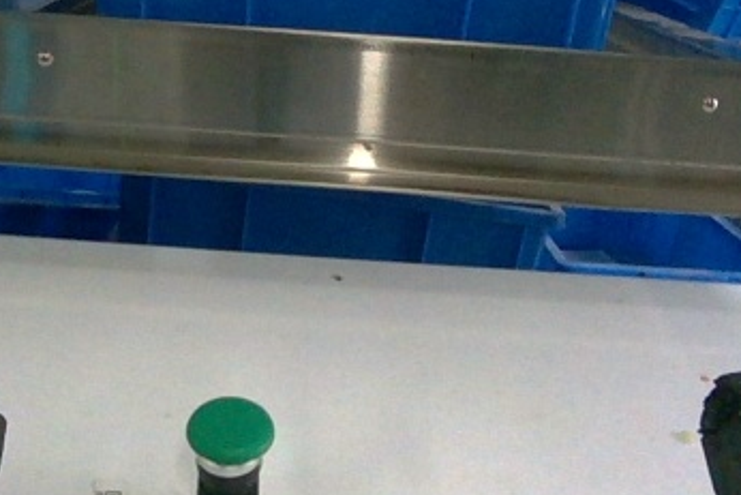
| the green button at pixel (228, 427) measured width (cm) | 4 |
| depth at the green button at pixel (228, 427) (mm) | 372 |
